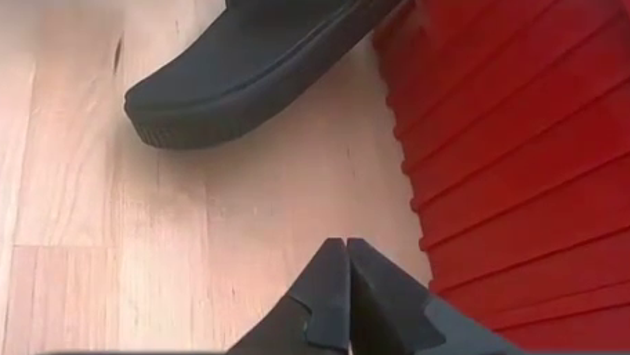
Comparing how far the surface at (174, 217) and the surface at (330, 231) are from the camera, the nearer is the surface at (174, 217).
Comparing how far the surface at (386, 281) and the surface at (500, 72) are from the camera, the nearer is the surface at (386, 281).
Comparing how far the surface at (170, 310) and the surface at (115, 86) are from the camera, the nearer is the surface at (170, 310).
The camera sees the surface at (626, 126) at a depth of 21.4 cm.
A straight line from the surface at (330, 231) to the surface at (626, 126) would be 17.5 cm long.
